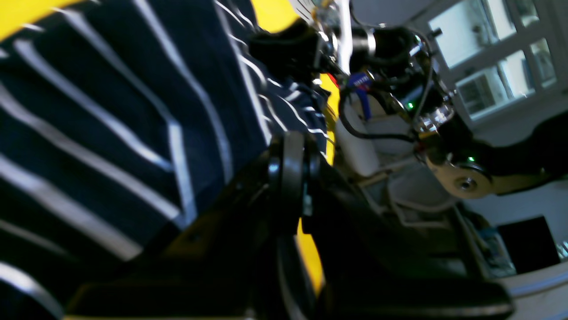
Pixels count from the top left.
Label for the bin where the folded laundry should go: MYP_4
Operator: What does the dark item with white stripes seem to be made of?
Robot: It seems to be made of soft fabric.
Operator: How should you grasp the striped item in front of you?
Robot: Pinch a fold of it gently and lift slowly so it doesn't snag or stretch.
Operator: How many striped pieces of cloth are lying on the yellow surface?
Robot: There appears to be one.
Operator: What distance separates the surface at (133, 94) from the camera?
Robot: Roughly 155 millimeters.
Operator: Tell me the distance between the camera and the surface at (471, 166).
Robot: Roughly 298 millimeters.
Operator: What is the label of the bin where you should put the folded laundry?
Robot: The bin is labelled MYP_4.
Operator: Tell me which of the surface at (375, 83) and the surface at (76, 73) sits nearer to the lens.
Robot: The surface at (76, 73).
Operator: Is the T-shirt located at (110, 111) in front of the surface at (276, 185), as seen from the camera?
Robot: No.
